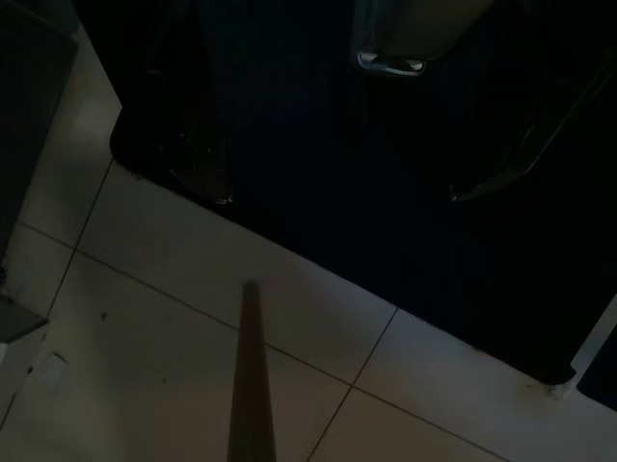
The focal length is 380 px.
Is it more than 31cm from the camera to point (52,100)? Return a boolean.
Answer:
true
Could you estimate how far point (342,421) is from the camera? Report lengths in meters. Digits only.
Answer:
0.740
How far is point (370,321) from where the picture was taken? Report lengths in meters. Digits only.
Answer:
0.700
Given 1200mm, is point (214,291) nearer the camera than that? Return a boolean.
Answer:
true
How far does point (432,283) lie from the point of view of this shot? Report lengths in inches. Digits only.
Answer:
26.8
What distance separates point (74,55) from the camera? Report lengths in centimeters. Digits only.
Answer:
64.4
